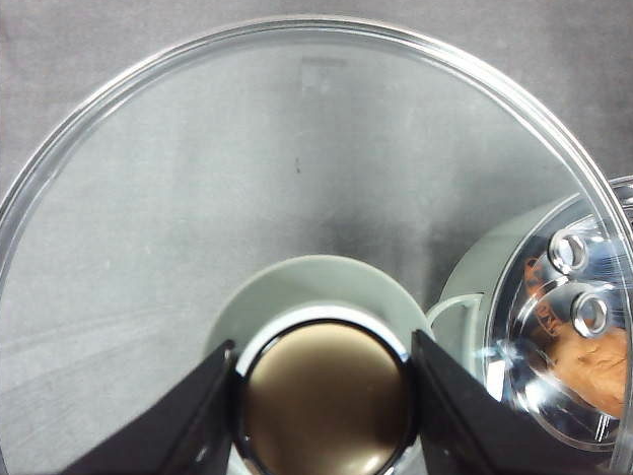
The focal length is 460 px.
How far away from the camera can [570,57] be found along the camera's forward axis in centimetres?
45.4

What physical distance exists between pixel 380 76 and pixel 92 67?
0.282m

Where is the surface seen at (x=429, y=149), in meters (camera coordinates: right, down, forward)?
(0.109, -0.084, 0.439)

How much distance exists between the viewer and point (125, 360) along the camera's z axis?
40.3cm

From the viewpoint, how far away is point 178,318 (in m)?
0.410

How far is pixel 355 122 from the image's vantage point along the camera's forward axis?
44.6cm

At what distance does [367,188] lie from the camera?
433 millimetres

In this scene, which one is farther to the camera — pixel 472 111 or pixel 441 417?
pixel 472 111

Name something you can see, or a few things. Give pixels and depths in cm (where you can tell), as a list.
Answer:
- glass lid [297, 146]
- potato [596, 365]: 29.4 cm

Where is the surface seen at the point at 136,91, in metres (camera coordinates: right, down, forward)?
(-0.063, -0.051, 0.164)

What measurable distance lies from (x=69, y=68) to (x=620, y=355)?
52.6 cm

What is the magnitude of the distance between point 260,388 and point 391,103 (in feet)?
1.307

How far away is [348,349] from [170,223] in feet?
1.184

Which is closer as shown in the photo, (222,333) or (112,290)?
(222,333)

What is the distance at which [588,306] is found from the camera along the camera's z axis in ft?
0.932

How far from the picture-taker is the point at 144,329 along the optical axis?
408 millimetres

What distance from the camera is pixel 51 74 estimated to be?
0.458 m

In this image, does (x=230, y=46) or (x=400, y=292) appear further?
(x=230, y=46)
